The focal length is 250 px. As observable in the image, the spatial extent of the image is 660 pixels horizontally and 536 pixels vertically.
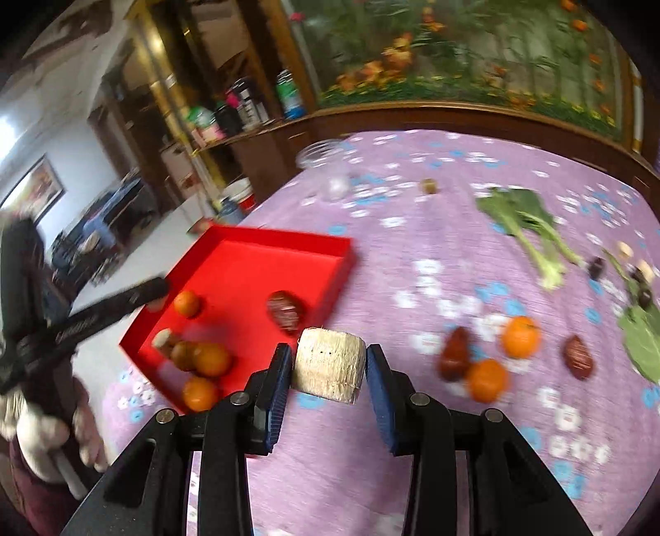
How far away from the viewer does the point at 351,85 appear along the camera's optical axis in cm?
104.6

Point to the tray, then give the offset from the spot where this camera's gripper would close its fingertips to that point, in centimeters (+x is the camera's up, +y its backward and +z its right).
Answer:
[289, 243], offset (8.8, -18.9, -4.8)

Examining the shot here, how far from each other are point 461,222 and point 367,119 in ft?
3.727

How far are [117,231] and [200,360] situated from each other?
151.18 inches

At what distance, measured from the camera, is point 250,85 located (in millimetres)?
1320

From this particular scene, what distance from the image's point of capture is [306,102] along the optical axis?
1.184m

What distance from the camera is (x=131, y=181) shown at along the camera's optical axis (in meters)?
2.820

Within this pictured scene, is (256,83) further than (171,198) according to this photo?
No

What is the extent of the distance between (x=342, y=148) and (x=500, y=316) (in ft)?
1.054

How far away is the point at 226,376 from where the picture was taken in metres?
0.228

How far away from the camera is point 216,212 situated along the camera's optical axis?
7.050 feet

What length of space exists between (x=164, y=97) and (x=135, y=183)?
74.11 inches

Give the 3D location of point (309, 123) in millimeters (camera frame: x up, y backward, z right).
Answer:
(943, -1267, -100)

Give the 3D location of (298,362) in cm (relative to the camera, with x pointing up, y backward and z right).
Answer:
(-3.6, -11.3, -1.3)

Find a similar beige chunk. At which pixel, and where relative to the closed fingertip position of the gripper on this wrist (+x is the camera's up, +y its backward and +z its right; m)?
(330, 365), offset (0.001, 0.022, 0.001)

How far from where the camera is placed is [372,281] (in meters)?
0.267

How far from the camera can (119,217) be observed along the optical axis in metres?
2.637

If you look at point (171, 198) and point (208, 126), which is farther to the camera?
point (171, 198)

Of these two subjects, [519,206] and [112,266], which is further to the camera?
[112,266]
